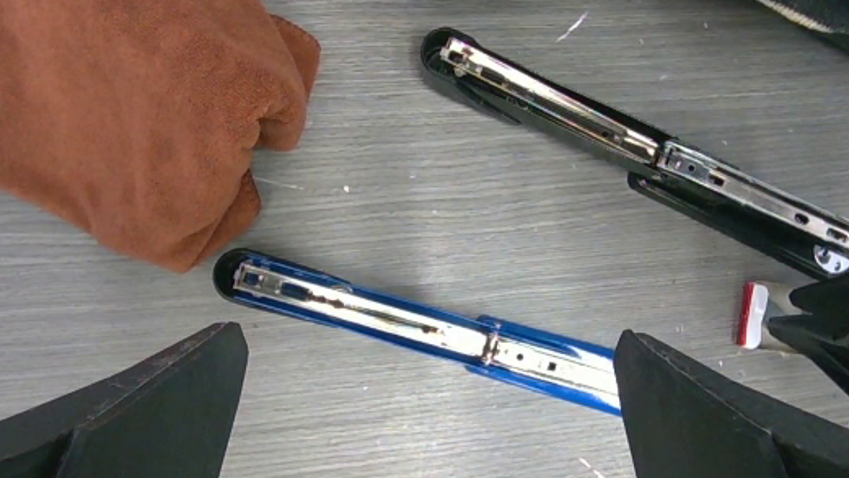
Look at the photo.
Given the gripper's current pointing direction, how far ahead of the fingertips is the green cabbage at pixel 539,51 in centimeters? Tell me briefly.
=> There isn't a green cabbage in this view.
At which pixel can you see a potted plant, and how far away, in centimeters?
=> I can't tell, because I don't see any potted plant.
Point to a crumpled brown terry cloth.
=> 111,67
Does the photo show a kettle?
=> No
